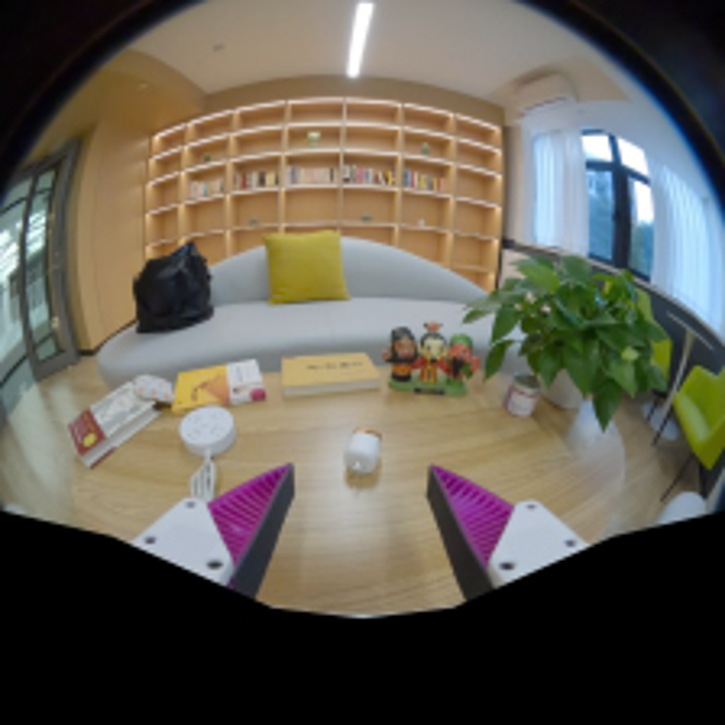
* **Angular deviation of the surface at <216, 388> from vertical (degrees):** 89 degrees
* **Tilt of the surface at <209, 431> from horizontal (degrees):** 2 degrees
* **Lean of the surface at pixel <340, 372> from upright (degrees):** 89 degrees
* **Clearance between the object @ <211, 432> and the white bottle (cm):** 17.7 centimeters
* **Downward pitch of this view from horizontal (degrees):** 28 degrees
